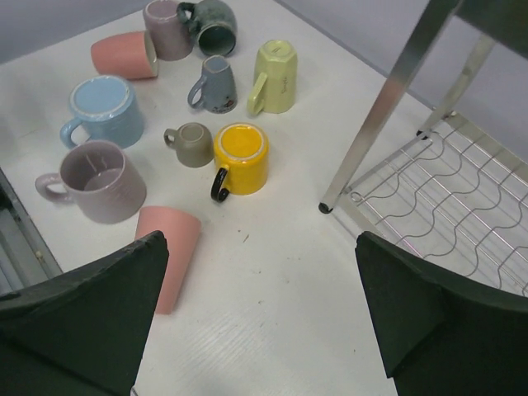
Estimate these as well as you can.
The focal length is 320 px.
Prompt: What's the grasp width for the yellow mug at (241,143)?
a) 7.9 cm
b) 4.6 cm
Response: a

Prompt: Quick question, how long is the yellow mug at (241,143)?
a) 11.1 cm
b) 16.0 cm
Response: a

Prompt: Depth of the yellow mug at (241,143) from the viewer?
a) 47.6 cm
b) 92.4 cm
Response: a

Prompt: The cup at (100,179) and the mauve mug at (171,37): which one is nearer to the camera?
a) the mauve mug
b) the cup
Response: b

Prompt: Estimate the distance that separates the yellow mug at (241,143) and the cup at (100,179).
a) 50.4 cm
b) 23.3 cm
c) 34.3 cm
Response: b

